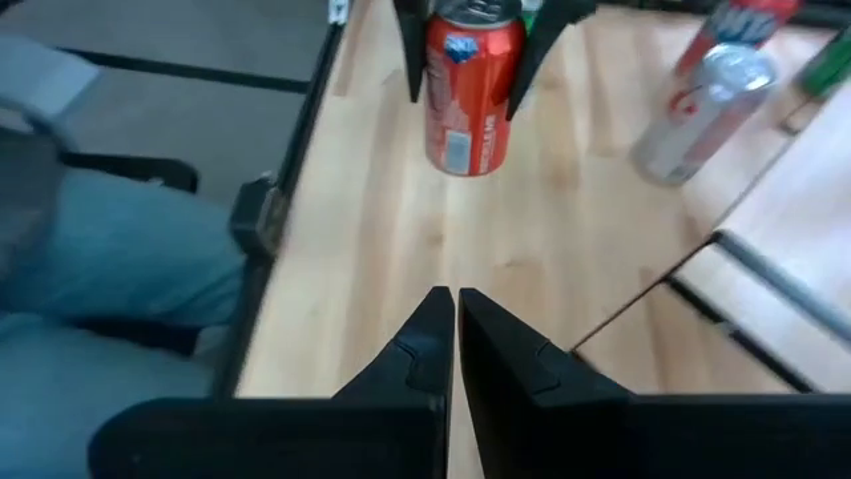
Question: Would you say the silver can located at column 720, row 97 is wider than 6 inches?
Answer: No

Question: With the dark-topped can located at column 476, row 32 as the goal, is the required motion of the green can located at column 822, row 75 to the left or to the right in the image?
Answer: Left

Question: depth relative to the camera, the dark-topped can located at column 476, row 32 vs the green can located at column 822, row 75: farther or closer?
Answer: Closer

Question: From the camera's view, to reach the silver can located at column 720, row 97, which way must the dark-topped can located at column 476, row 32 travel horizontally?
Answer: Right

